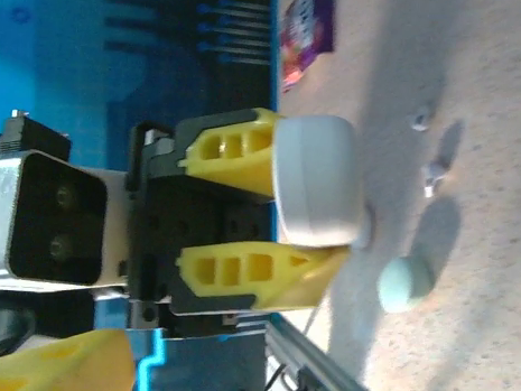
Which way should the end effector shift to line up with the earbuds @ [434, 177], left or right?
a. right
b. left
a.
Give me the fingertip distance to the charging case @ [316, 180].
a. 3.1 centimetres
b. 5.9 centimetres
b.
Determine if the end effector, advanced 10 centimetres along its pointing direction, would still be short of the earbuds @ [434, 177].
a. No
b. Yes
b.
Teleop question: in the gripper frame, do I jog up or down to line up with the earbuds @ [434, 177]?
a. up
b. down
b.
